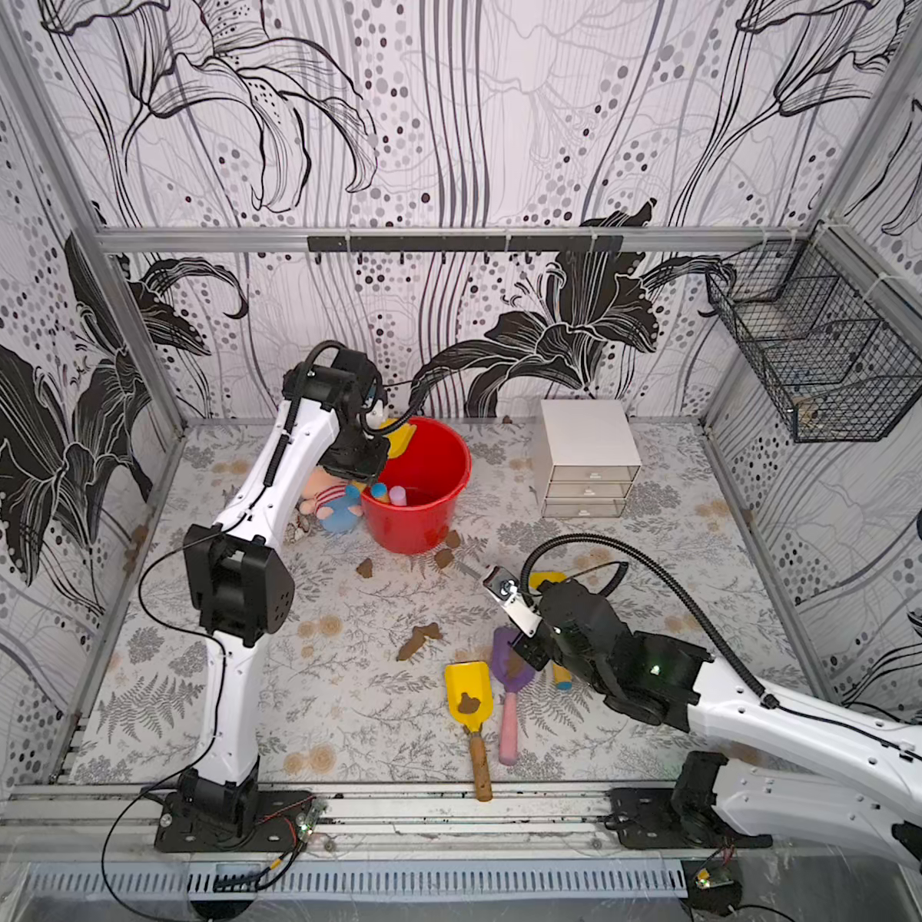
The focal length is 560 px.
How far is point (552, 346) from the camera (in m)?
1.133
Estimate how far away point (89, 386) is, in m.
0.951
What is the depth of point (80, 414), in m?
0.921
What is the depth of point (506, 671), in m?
0.881
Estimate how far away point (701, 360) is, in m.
1.157
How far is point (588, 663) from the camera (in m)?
0.588
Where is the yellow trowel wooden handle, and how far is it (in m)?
(469, 684), 0.863 m
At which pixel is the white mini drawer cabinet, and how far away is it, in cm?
(587, 460), 97.2 cm
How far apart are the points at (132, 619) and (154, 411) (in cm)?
45.0
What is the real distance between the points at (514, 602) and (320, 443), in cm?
29.4
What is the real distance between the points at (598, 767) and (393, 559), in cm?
45.5
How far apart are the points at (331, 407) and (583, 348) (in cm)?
69.6
